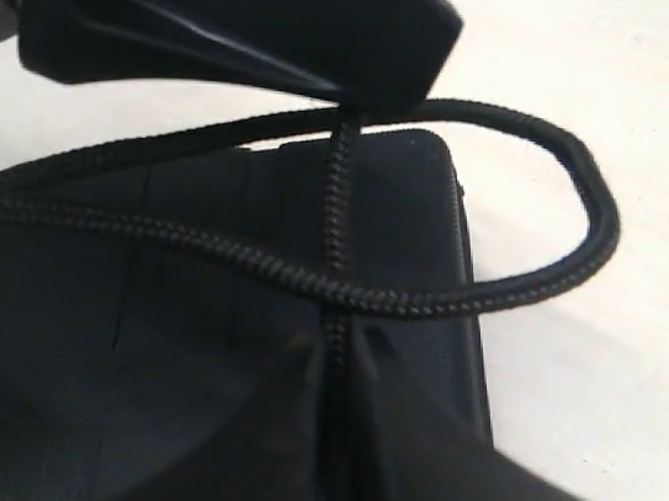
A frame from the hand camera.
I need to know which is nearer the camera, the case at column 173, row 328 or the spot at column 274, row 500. the spot at column 274, row 500
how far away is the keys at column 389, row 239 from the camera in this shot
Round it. not in frame
